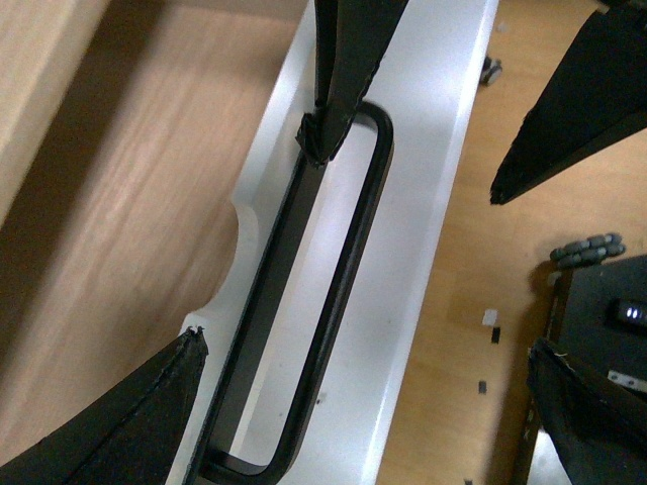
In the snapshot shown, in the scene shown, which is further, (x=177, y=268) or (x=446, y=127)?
(x=446, y=127)

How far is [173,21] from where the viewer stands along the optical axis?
25.5cm

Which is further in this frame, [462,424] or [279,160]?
[462,424]

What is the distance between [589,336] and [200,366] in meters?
0.89

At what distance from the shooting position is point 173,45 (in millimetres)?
251

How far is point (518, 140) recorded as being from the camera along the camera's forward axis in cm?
13.0

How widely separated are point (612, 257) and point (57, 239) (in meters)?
1.00

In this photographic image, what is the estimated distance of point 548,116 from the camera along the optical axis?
4.77 inches

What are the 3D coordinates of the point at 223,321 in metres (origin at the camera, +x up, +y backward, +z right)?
(-0.026, -0.144, -0.035)

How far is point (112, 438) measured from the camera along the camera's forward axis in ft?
0.21

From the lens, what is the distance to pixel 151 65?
0.25 m

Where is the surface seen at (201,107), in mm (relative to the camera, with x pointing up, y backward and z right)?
(83, -237, -72)

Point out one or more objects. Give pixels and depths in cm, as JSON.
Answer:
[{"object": "handle", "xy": [341, 293], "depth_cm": 15.5}]

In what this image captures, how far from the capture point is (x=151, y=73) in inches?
9.83

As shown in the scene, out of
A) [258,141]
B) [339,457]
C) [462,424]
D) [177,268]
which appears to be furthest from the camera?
[462,424]

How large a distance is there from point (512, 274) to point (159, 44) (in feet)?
3.08

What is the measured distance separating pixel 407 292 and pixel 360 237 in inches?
6.41

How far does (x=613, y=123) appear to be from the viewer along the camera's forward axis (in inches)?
4.15
